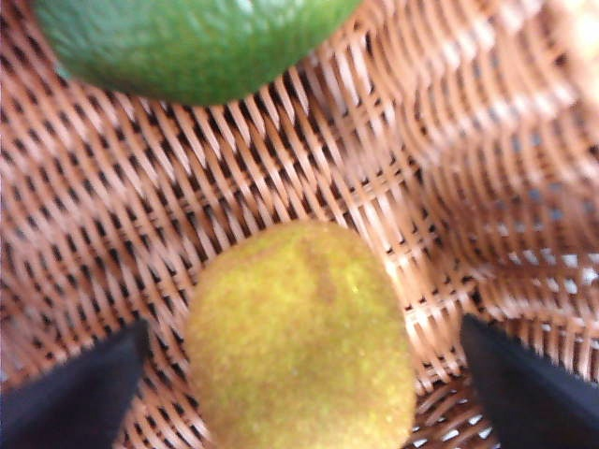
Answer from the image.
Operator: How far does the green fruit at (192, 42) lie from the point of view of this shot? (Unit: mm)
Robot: Its depth is about 89 mm.
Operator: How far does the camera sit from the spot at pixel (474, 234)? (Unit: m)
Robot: Estimated at 0.127 m.
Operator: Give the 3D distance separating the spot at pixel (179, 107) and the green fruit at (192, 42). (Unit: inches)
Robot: It comes to 1.8 in.
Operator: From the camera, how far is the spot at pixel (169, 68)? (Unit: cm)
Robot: 9.3 cm or so.
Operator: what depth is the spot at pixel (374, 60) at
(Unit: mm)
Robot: Maybe 129 mm.
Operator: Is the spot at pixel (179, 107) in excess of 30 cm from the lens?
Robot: No.
